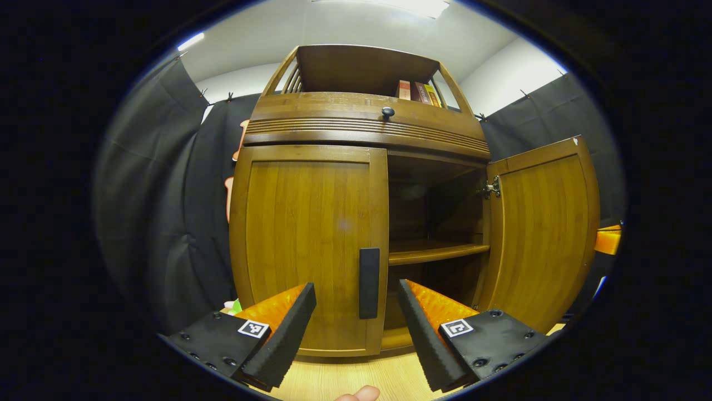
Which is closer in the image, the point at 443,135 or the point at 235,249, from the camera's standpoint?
the point at 235,249

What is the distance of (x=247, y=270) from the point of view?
238 millimetres

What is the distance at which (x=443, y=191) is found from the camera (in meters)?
0.551

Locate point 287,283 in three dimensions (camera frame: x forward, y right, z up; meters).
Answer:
(0.249, -0.110, -0.148)

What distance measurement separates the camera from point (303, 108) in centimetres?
29.8

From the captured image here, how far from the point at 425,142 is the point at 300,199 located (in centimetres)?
26.5

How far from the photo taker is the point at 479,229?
359mm

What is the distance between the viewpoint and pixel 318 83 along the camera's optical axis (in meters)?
0.639

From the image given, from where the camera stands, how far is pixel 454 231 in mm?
477

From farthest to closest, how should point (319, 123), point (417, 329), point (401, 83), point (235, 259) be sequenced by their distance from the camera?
point (401, 83) > point (319, 123) > point (235, 259) > point (417, 329)

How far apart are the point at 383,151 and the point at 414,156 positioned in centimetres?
7.0

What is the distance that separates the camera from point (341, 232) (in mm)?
273

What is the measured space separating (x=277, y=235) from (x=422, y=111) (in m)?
0.406

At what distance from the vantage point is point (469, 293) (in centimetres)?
35.0

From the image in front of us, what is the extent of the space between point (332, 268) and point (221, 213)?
31.05 inches

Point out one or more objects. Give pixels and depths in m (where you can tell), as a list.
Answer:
- pale wooden table (345,381)
- small dark knob (387,112): 0.299 m
- dark upright handle (369,282): 0.235 m
- shoe cabinet (367,120): 0.309 m

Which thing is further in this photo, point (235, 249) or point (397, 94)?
point (397, 94)

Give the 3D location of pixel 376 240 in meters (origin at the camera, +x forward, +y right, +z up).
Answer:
(0.279, 0.036, -0.068)
